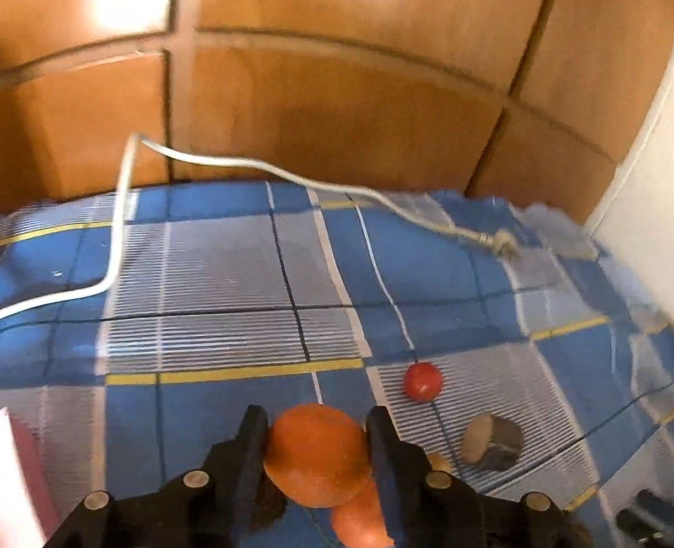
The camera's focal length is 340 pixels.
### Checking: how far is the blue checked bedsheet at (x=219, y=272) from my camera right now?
23.7cm.

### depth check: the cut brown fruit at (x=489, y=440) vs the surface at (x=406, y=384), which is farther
The surface at (x=406, y=384).

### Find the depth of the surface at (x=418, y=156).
38.8cm.

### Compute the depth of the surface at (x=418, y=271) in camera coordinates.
28.6cm.

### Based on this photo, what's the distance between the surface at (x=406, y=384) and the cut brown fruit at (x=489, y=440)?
6.3cm.

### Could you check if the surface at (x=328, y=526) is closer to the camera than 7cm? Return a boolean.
False

